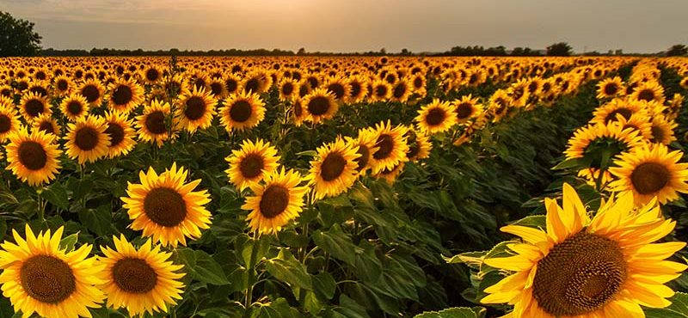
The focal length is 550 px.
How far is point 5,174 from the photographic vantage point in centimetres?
562

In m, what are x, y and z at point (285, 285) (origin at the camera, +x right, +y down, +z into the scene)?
(-0.45, 0.98, 4.22)

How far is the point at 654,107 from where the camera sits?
7.61 meters

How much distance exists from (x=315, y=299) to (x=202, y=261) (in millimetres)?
892

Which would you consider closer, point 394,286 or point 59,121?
point 394,286

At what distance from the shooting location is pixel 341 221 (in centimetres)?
414

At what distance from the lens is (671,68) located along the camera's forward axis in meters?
29.7

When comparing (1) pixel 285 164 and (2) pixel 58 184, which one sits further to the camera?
(1) pixel 285 164

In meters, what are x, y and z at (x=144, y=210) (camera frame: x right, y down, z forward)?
(-1.18, 0.31, 3.24)

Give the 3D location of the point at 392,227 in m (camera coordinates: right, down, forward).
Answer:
(0.42, 0.59, 4.71)

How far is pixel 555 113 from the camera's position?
46.6 ft

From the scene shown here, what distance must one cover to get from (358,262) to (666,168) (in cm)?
236

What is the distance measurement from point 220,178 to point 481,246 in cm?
324

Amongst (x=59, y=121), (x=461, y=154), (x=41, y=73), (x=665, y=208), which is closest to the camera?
(x=665, y=208)

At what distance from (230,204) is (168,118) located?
2480 millimetres

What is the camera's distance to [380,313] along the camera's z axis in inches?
195

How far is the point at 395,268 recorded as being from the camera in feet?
15.5

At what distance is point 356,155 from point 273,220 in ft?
3.14

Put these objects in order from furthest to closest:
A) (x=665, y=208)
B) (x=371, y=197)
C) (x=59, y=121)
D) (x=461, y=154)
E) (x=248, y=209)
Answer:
(x=59, y=121)
(x=461, y=154)
(x=665, y=208)
(x=371, y=197)
(x=248, y=209)

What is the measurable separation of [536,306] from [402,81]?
32.9 ft

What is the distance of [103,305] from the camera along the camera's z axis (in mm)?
2986

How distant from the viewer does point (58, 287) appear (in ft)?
7.95

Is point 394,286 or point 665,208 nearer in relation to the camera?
point 394,286
